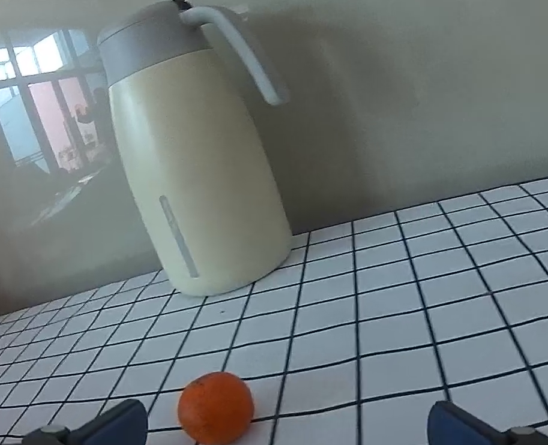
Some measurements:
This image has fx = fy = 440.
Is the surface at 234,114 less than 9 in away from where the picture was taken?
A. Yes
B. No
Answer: B
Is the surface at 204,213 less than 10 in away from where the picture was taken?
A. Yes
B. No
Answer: B
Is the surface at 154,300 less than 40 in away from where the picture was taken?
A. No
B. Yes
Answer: B
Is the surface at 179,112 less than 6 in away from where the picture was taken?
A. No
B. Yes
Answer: A
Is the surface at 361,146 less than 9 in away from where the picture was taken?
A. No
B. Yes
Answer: A
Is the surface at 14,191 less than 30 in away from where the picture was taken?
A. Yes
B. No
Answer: A
